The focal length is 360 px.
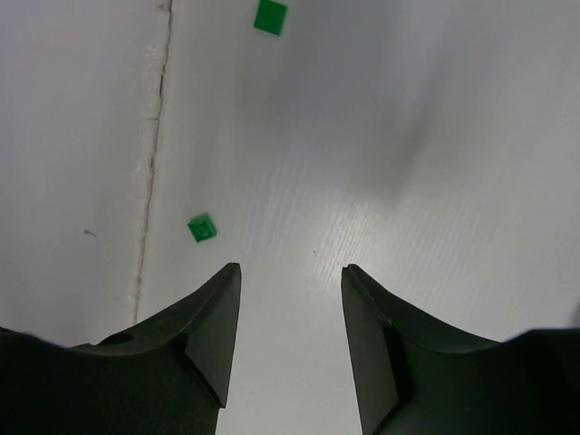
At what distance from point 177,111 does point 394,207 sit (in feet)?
0.503

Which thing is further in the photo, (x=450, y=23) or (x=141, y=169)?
(x=141, y=169)

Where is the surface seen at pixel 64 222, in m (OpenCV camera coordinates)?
(-0.173, 0.000, 0.263)

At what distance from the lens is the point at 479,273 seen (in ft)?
0.767

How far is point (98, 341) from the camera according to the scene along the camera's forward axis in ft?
0.979

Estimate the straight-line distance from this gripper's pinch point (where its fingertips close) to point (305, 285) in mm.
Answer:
111

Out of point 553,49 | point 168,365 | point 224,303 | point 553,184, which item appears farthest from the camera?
point 553,184

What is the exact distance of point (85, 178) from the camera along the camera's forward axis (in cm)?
24.9

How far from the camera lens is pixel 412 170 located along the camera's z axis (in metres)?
0.219

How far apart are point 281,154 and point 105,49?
12.6 cm

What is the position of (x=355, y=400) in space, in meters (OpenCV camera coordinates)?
(0.047, 0.143, 0.284)

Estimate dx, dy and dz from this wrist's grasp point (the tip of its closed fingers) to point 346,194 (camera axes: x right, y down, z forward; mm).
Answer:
(35, -39, 82)

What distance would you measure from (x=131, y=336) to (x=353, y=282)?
0.241 feet

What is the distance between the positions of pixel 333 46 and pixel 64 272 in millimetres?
259

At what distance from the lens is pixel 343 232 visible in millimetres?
239

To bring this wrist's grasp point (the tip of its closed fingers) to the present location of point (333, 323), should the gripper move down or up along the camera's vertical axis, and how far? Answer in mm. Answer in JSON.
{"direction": "down", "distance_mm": 53}

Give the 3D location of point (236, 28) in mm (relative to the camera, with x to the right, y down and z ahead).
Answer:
(-35, -114, 208)

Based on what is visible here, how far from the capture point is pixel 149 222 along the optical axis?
0.259m

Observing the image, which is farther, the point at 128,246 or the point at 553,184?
the point at 128,246

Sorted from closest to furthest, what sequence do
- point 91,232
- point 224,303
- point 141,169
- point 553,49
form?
point 224,303
point 553,49
point 141,169
point 91,232

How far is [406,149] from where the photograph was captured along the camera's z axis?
0.707 ft

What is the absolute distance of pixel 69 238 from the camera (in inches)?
10.52

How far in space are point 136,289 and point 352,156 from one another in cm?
19.4

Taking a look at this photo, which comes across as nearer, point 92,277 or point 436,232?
point 436,232

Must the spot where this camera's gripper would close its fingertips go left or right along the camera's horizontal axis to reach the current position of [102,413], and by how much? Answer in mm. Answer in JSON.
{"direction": "left", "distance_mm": 24}

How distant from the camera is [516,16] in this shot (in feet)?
0.607

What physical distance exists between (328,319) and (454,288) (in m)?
0.091
